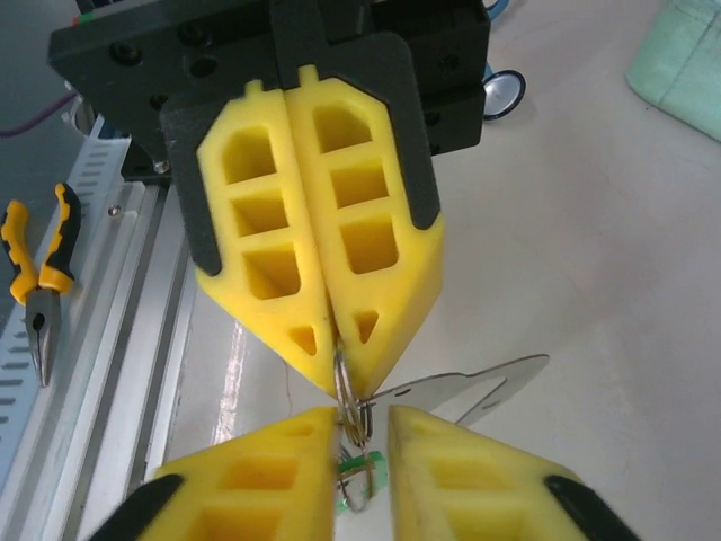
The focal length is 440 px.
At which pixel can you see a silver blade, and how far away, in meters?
[513, 374], 0.255 meters

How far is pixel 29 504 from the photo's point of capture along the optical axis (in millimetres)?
239

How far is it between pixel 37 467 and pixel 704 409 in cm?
37.5

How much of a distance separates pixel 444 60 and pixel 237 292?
0.268ft

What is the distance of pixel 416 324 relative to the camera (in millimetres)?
93

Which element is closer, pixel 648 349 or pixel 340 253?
pixel 340 253

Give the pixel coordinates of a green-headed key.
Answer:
(368, 467)

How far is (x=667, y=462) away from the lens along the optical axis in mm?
231

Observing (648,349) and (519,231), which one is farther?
(519,231)

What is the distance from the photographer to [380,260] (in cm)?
9.3

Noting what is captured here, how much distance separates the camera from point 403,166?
3.33 inches

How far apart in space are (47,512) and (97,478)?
0.027 m

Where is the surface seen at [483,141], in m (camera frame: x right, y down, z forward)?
(0.101, -0.104, 0.356)

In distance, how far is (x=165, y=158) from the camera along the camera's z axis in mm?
124

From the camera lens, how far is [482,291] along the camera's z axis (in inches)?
11.35

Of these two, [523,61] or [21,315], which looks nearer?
[21,315]

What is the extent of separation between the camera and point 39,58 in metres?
0.442

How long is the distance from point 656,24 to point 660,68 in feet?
0.109

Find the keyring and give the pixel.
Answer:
(348, 410)

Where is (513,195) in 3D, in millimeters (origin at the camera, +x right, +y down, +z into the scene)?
(114, -55, 326)
